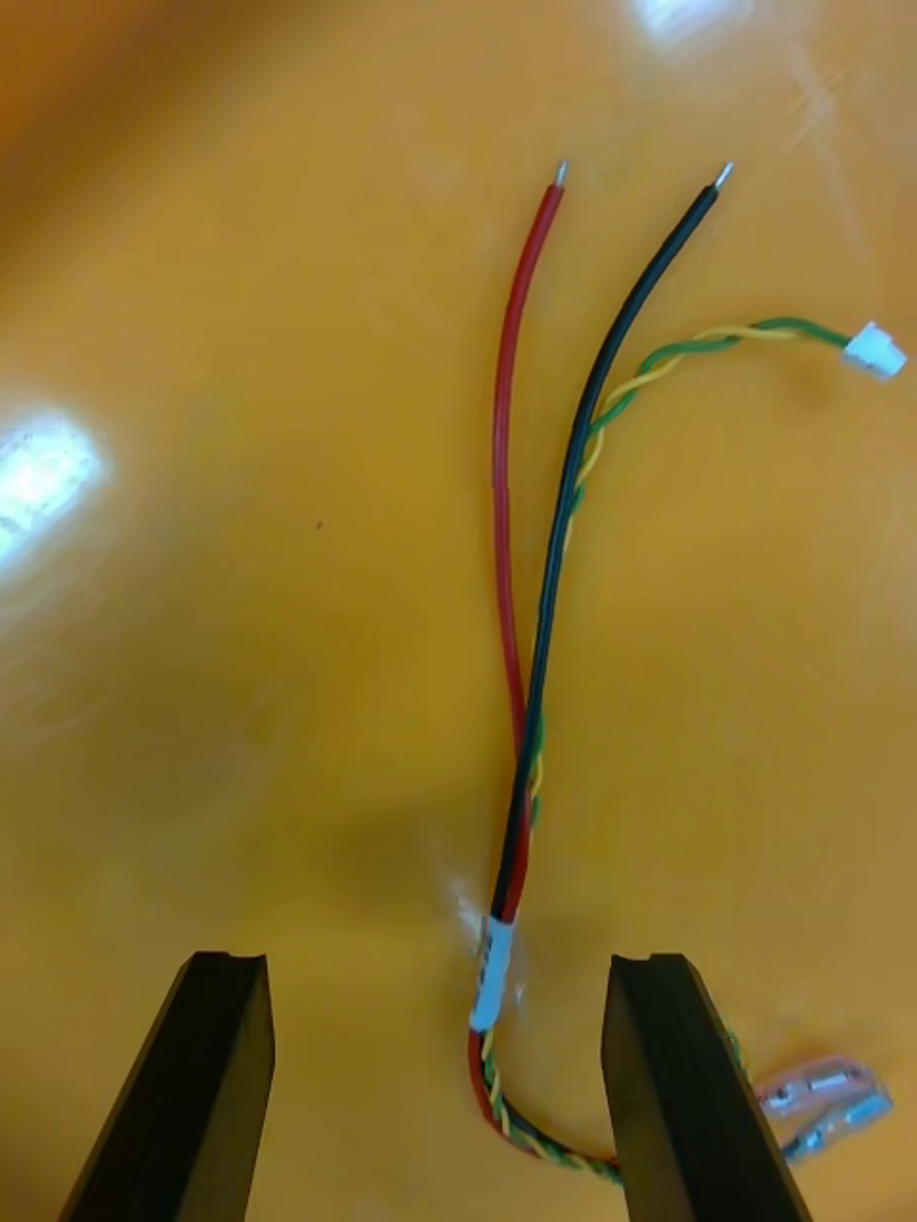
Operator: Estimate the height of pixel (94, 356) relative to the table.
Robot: Approx. 0.0 inches
